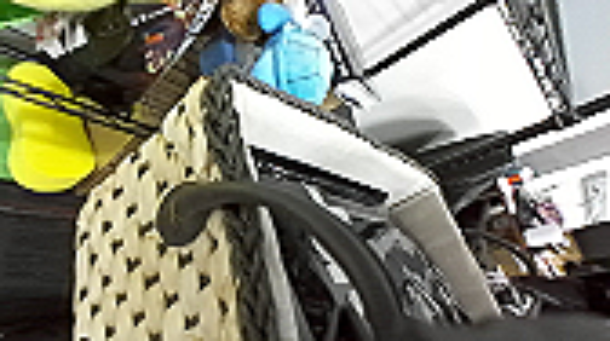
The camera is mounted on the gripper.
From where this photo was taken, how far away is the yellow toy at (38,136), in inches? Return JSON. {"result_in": 21.6}
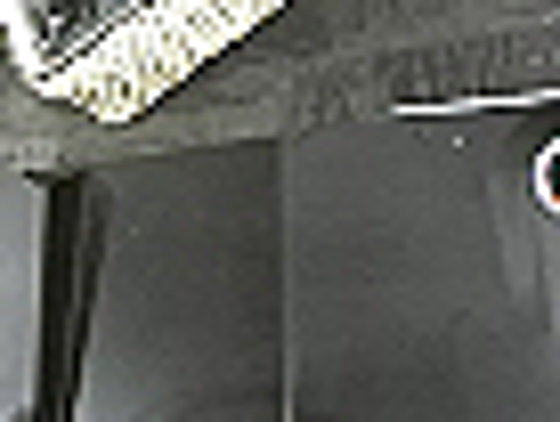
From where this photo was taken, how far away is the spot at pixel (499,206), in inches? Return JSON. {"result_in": 17.0}
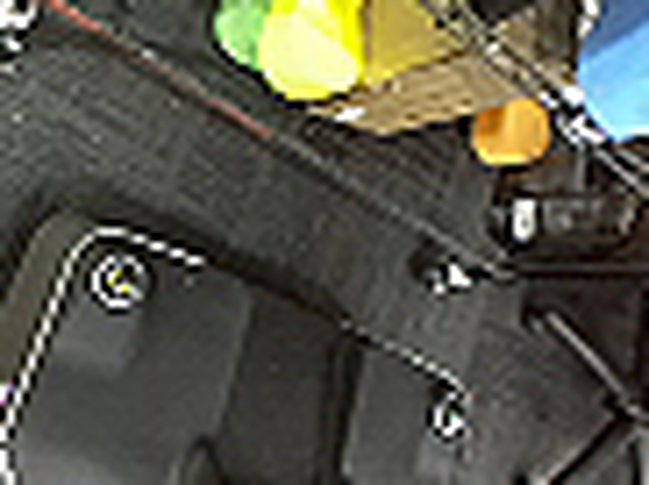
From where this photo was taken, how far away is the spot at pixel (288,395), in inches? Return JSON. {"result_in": 32.1}
